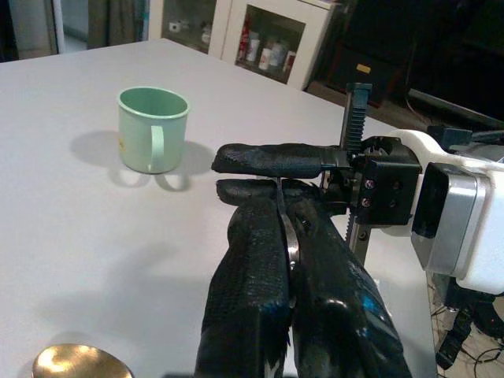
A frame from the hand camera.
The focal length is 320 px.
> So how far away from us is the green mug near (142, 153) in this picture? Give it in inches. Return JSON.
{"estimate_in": 14.6}
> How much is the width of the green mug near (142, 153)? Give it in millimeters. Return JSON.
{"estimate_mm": 75}
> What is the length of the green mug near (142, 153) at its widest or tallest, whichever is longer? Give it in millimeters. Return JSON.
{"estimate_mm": 107}
